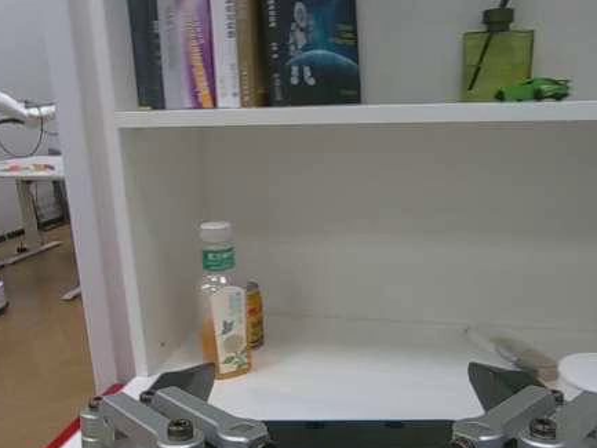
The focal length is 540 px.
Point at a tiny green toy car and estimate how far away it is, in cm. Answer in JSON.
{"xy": [538, 88], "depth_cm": 52.0}
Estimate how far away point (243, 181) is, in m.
0.872
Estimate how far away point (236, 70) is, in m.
0.633
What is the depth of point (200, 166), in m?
0.865
